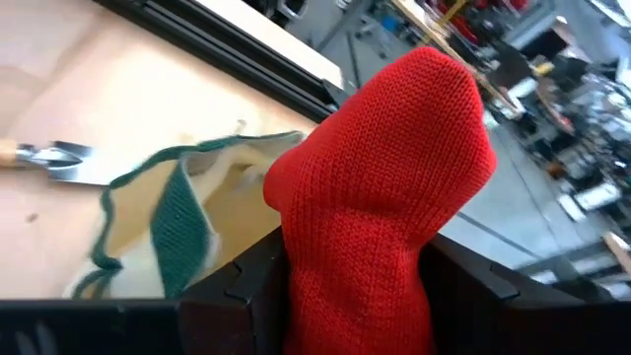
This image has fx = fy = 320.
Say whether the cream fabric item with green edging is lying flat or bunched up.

Bunched up

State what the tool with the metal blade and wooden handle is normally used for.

It is normally used for scooping or spreading material by hand, such as soil.

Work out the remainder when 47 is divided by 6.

The remainder is 5.

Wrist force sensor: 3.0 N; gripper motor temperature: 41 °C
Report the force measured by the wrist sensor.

The wrist sensor measured a force of 3.0 N.

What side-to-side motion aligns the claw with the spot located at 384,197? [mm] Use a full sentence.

The lateral move that lines the hand up with the spot located at 384,197 is 5 millimeters right.

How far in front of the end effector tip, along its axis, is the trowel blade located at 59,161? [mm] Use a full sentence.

Along the tool axis, the trowel blade located at 59,161 sits beyond the tool tip by 103 millimeters.

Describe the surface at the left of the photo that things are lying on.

It is a light, tan-coloured flat surface that looks like a tabletop.

